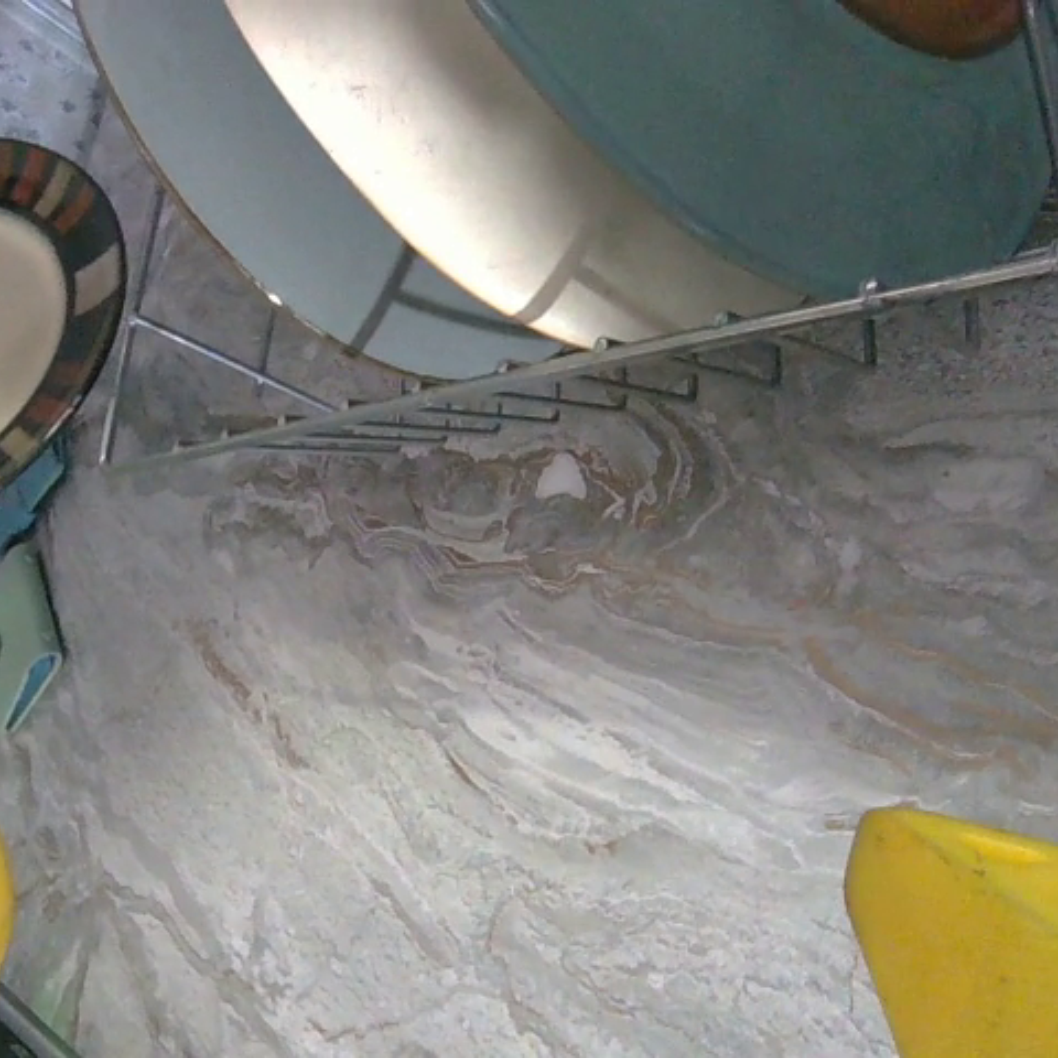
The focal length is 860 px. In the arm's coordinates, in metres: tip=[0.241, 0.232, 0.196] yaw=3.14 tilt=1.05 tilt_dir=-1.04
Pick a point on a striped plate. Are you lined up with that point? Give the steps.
Striped plate: pixel (14, 186)
Where the gripper would land if lowered vertically: (905, 868)
Error right in the image ≈ -0.271 m
Error up in the image ≈ 0.300 m
Image right, in the arm's axes = (cos(yaw), sin(yaw)) = (cos(3.14), sin(3.14)) = (-1.000, 0.002)
Image up, in the arm's axes = (-sin(yaw), cos(yaw)) = (-0.002, -1.000)
Move = error right × image right + error up × image up = -0.271 × (-1.000, 0.002) + 0.300 × (-0.002, -1.000) = (0.270, -0.301) m
Goal = tip + move = (0.241, 0.232) + (0.270, -0.301) = (0.511, -0.069) m
Distance to move = √(0.270² + (-0.301)²) = 0.404 m
Lined up (within 0.02 m)? 0.404 ≥ 0.02, so no
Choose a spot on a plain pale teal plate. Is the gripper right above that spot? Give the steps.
Plain pale teal plate: pixel (832, 155)
Where the gripper would land if lowered vertically: (905, 868)
Error right in the image ≈ 0.044 m (measured parallel to the ground, though from here the point appears left of the landing spot)
Error up in the image ≈ 0.125 m
Image right, in the arm's axes = (cos(yaw), sin(yaw)) = (cos(3.14), sin(3.14)) = (-1.000, 0.002)
Image up, in the arm's axes = (-sin(yaw), cos(yaw)) = (-0.002, -1.000)
Move = error right × image right + error up × image up = 0.044 × (-1.000, 0.002) + 0.125 × (-0.002, -1.000) = (-0.044, -0.125) m
Goal = tip + move = (0.241, 0.232) + (-0.044, -0.125) = (0.197, 0.107) m
Distance to move = √((-0.044)² + (-0.125)²) = 0.133 m
Lined up (within 0.02 m)? 0.133 ≥ 0.02, so no
